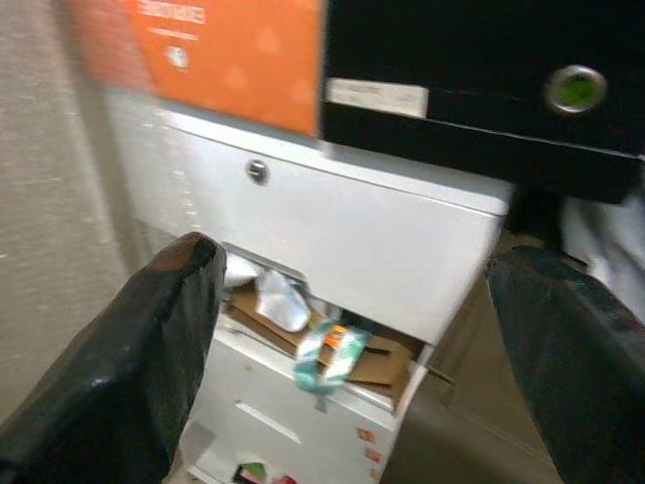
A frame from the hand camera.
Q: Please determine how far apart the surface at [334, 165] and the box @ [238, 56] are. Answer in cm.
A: Around 10.8 centimetres.
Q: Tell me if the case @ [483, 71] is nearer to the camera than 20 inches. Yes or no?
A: yes
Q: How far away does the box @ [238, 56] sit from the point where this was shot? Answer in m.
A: It's roughly 0.302 metres from the lens.
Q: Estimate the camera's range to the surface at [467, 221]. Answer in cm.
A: Its depth is about 29.8 centimetres.
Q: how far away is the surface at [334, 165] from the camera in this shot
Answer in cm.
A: I'd estimate 32.3 centimetres.
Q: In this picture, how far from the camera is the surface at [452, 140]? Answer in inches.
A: About 10.2 inches.
